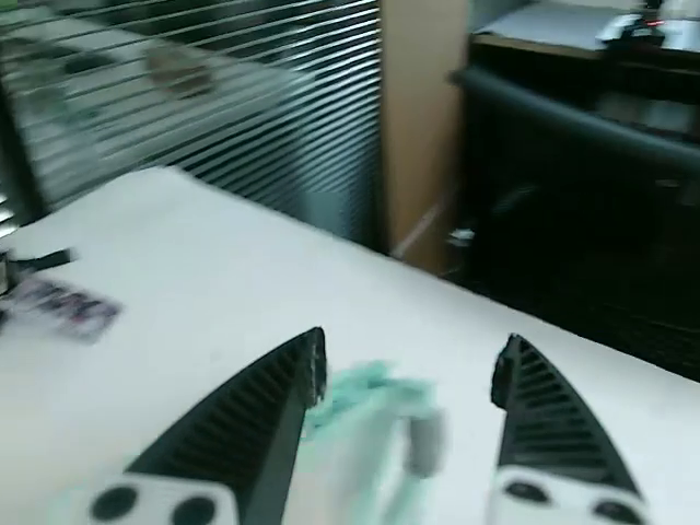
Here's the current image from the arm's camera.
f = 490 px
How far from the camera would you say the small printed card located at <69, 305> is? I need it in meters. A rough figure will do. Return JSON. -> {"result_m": 0.48}
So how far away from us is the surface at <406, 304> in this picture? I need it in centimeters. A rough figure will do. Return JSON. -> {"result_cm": 50}
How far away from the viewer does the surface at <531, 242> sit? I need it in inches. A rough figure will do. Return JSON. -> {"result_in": 24}
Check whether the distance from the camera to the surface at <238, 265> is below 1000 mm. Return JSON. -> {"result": true}
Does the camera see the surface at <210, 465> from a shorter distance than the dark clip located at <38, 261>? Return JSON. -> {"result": true}
